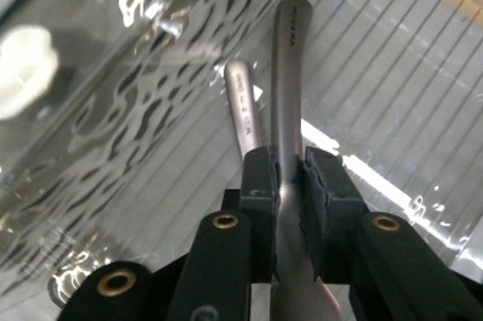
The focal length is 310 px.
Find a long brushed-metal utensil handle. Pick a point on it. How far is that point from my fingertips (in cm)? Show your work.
Where the fingertips would meet: at (280, 167), depth ≈ 11.2 cm
Long brushed-metal utensil handle: at (238, 76), depth ≈ 15.3 cm
Ahead = object depth − fingertip depth = 15.3 − 11.2 = 4.1 cm
Right of the fingertips ≈ -1.7 cm
Down from the fingertips ≈ -4.2 cm
Distance = √(ahead² + right² + down²) = √(4.1² + (-1.7)² + (-4.2)²) = 6.1 cm
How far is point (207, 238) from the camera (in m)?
0.063
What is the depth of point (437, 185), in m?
0.155
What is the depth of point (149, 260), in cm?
14.5
